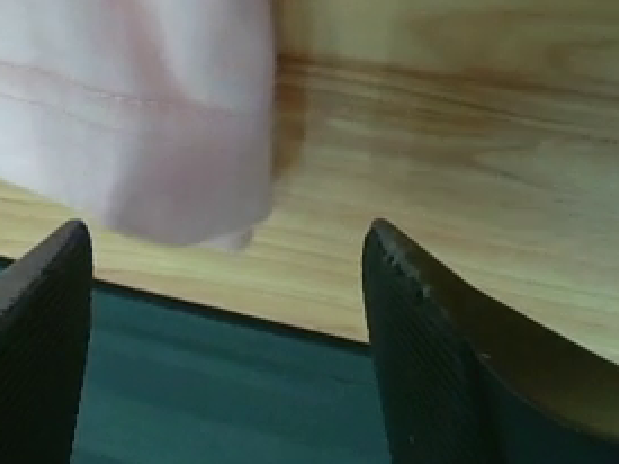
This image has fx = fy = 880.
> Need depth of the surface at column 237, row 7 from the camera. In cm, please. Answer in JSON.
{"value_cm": 14.1}
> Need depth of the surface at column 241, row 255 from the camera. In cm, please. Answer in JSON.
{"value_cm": 18.1}
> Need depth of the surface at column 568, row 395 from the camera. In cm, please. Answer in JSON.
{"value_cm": 8.1}
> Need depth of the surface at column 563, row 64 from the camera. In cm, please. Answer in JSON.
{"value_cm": 13.2}
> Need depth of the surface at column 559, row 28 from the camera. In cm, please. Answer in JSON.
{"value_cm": 12.8}
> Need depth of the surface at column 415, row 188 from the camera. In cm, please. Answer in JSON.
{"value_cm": 15.6}
